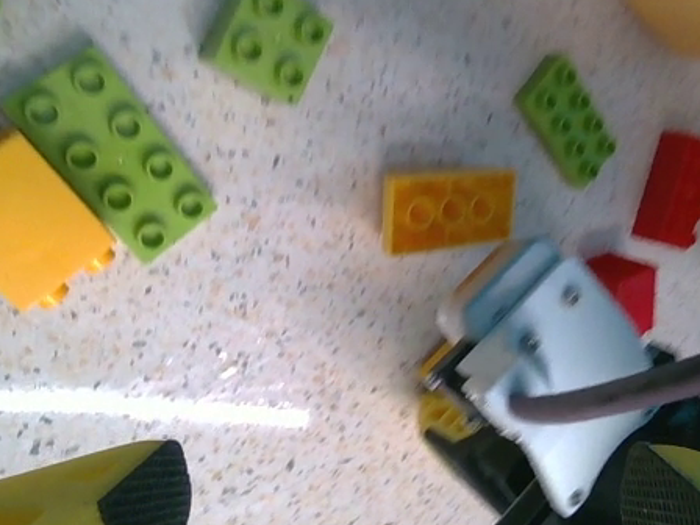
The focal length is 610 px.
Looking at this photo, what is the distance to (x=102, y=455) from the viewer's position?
8.6 cm

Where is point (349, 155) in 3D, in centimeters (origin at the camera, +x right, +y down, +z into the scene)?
(0.0, -4.3, 24.3)

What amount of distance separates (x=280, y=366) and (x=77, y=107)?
0.124m

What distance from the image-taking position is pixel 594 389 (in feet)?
0.464

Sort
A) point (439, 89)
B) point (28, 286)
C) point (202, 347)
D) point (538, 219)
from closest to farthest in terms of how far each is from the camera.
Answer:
point (28, 286) → point (202, 347) → point (439, 89) → point (538, 219)

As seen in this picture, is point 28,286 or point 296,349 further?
point 296,349

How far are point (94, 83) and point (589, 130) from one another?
0.218 meters

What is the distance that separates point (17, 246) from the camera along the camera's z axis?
0.168 meters

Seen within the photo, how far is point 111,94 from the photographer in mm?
188

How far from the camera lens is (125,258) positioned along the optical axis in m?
0.213

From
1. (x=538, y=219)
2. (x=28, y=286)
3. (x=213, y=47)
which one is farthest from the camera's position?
(x=538, y=219)

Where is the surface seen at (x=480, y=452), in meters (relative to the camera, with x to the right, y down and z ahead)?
(0.048, 0.070, 0.222)

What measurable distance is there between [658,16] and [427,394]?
0.213m

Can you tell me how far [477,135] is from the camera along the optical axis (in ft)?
0.890

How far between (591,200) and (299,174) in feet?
0.562

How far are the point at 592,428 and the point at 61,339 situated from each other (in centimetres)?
17.6

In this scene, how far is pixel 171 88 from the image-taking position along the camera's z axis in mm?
205

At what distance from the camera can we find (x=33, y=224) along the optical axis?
168mm

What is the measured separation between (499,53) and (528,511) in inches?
7.41

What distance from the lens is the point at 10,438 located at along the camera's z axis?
211 mm

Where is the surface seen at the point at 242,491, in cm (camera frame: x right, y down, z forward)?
(-4.4, 9.6, 26.0)

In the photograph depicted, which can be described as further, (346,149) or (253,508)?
(253,508)

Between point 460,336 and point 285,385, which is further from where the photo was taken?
point 285,385
